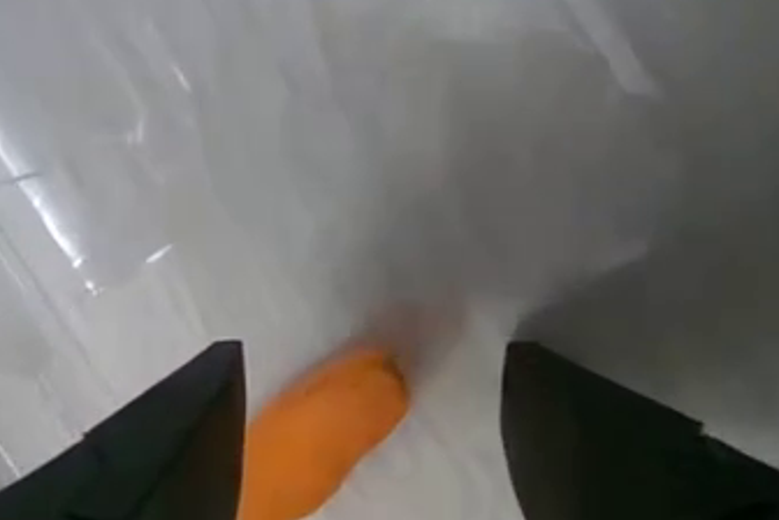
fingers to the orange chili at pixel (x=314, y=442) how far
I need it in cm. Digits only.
1.6
